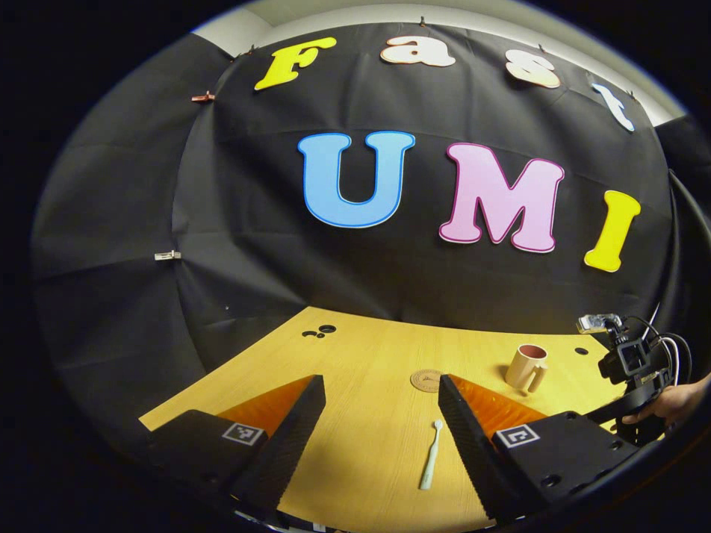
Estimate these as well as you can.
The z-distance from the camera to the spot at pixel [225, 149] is 662 millimetres.
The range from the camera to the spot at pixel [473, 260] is 611 millimetres.
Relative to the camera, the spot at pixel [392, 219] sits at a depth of 629 millimetres.
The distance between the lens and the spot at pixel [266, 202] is 705 millimetres.
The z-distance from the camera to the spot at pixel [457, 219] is 576 millimetres.
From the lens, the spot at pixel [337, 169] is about 614 millimetres away.
